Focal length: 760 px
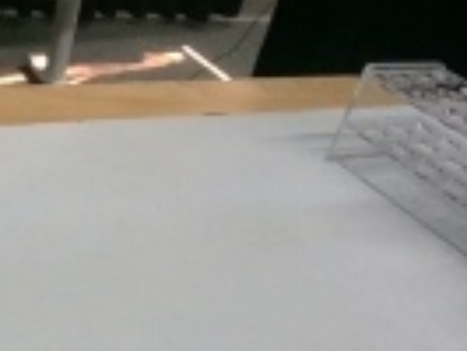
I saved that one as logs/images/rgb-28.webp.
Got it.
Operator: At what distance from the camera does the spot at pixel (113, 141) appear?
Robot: 50.8 centimeters
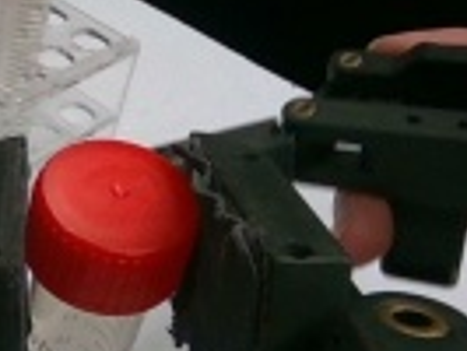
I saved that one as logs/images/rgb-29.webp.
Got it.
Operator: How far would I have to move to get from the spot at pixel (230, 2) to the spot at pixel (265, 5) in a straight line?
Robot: 5.9 centimeters
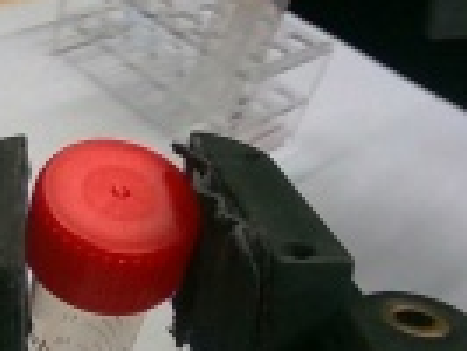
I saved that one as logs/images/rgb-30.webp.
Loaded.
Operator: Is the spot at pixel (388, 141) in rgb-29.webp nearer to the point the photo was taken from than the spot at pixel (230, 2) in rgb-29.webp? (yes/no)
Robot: yes
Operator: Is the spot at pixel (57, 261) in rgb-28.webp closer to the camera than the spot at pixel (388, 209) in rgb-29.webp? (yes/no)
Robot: no
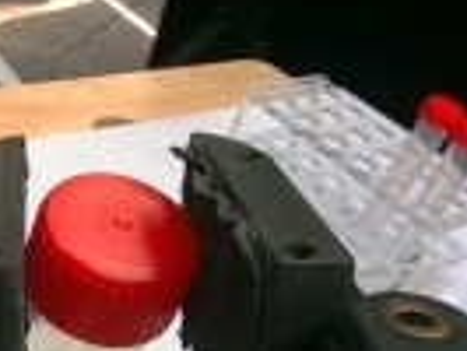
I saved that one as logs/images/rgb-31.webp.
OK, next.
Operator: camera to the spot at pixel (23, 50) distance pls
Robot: 194.7 centimeters
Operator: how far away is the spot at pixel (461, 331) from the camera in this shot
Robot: 7.6 centimeters
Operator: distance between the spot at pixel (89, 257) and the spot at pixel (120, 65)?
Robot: 200.7 centimeters
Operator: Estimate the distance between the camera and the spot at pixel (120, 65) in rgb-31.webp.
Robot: 205.1 centimeters
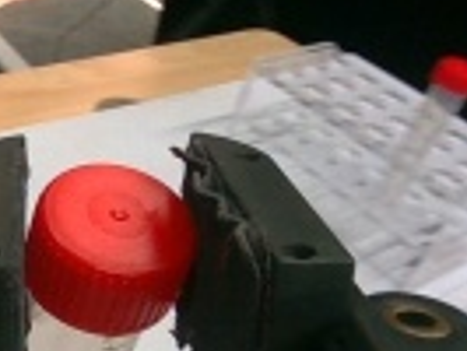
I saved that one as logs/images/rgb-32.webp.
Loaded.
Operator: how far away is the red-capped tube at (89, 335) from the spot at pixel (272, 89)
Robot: 48.9 centimeters
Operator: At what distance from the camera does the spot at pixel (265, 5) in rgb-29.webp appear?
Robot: 108.2 centimeters
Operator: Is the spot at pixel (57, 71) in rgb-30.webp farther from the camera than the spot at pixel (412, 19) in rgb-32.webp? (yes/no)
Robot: no
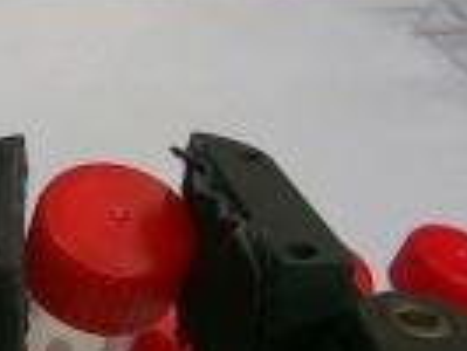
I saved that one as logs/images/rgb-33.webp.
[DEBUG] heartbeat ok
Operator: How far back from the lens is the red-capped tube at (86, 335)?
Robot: 9.1 centimeters
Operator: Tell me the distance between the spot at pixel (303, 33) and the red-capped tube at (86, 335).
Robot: 46.3 centimeters
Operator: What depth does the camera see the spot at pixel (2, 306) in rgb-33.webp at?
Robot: 7.2 centimeters
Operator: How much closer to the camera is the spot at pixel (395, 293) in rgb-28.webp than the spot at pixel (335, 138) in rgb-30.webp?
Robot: 9.0 centimeters
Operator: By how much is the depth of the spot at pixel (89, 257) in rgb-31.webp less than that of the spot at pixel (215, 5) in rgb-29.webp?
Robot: 104.1 centimeters
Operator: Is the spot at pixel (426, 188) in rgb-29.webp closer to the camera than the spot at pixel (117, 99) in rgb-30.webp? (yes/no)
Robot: yes
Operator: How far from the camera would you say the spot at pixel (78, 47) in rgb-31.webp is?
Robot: 206.6 centimeters
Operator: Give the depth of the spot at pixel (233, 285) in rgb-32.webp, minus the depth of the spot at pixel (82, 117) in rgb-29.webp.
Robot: -24.7 centimeters
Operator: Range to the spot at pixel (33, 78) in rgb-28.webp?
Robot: 201.2 centimeters
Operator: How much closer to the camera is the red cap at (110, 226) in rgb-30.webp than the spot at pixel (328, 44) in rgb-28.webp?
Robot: 160.0 centimeters
